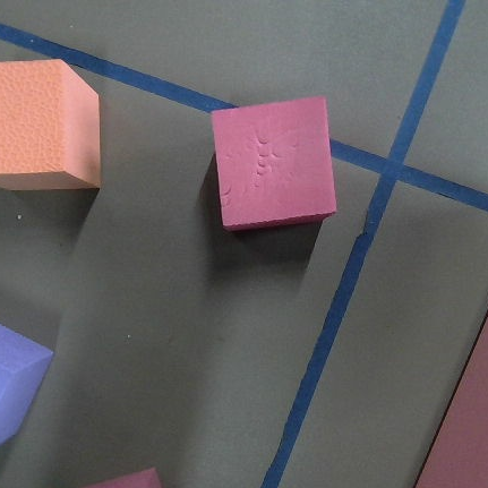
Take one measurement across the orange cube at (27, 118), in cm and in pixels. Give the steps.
Real size ~ 7.5 cm
Endpoints: (26, 62), (30, 189)
Apparent size = sqrt((30 - 26)**2 + (189 - 62)**2) = 127 px
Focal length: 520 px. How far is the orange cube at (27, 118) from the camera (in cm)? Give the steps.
Distance from the camera = focal length * real size / apparent size = 520 * 7.5 / 127 = 30.7 cm
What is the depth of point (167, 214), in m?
0.336
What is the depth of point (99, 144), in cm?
33.5
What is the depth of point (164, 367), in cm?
33.8
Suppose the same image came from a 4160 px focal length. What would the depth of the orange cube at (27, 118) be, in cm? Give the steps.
Distance from the camera = focal length * real size / apparent size = 4160 * 7.5 / 127 = 245.7 cm
